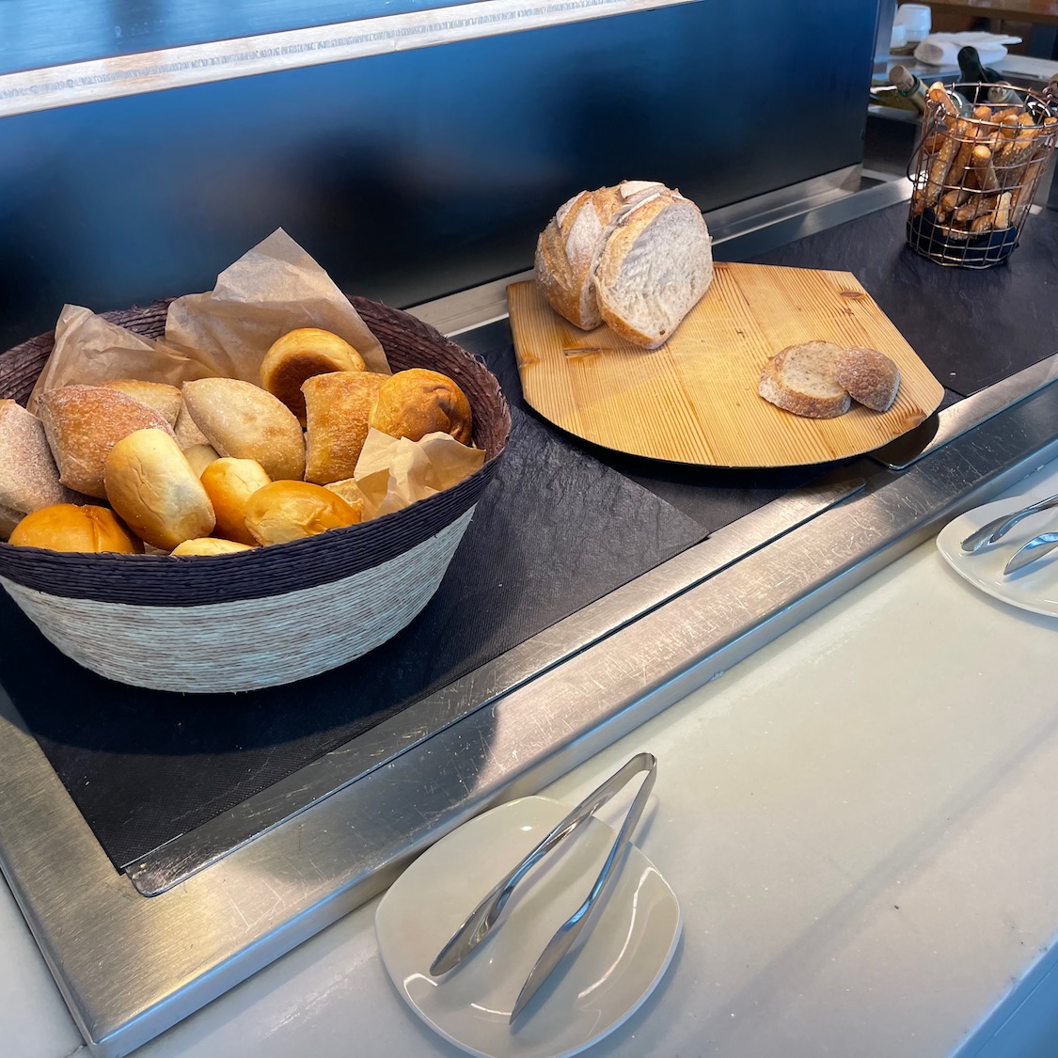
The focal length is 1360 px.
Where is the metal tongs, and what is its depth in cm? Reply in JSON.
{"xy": [530, 860], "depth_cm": 80.6}
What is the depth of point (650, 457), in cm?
112.3
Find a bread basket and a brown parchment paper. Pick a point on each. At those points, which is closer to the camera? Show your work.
Bread basket: pixel (242, 586), depth ≈ 78.1 cm
Brown parchment paper: pixel (212, 324), depth ≈ 103.2 cm
Depths: 78.1 < 103.2
Closer: bread basket
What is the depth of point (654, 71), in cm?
145.0
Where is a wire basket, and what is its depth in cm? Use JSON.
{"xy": [979, 171], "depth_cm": 141.4}
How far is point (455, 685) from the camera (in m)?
0.92
